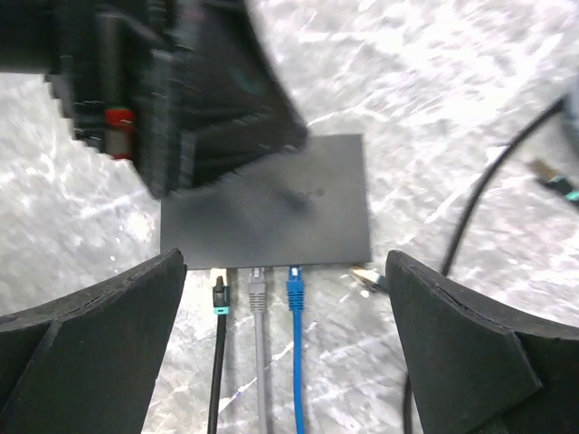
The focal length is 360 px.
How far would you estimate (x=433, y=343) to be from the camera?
0.10 metres

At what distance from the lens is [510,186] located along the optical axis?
29.1 centimetres

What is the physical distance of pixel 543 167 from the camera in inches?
11.10

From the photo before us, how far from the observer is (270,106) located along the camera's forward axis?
14.8 cm

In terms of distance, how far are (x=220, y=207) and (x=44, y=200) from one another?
6.39 inches

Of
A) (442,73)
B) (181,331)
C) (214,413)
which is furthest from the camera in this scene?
(442,73)

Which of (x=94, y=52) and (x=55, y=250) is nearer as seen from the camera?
(x=94, y=52)

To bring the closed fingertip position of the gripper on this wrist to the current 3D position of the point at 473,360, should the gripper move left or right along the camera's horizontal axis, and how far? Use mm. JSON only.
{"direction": "right", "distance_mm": 44}

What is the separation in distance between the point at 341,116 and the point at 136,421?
0.860 feet

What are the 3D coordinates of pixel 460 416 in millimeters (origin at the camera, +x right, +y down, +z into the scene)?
(39, 47, 82)

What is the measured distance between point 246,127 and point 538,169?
260 mm

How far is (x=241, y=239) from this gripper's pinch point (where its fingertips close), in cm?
12.3

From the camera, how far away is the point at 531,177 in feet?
0.96

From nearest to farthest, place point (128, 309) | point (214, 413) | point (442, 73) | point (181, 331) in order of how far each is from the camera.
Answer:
point (128, 309), point (214, 413), point (181, 331), point (442, 73)

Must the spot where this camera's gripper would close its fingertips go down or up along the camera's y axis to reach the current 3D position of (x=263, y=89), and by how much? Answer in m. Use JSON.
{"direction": "up", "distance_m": 0.069}

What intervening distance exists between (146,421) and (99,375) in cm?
23.0

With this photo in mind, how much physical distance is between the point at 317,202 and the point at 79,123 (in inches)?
6.89

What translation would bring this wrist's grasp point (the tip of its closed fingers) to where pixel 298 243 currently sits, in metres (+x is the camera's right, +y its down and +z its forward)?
(0.007, 0.003, 0.115)

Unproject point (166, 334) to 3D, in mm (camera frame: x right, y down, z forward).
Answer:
(-48, 44, 129)

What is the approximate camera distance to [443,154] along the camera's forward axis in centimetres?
29.7

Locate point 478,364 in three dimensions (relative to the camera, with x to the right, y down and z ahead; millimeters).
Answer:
(38, 32, 75)

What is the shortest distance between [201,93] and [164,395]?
0.813 ft

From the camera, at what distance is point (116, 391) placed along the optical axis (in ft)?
0.31

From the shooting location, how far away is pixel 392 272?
0.474ft

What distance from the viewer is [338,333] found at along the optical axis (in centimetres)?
27.8

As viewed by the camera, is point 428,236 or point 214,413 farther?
point 428,236

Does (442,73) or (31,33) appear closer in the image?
(31,33)
